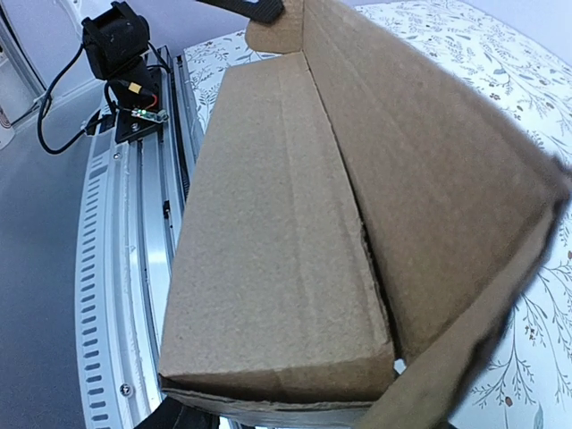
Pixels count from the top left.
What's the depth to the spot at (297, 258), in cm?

6.7 centimeters

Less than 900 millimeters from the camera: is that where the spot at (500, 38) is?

yes

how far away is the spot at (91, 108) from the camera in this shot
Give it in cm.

43.9 centimeters

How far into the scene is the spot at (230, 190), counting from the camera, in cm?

8.6 centimeters

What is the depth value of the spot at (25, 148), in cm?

42.2 centimeters

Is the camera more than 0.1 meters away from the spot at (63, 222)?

yes

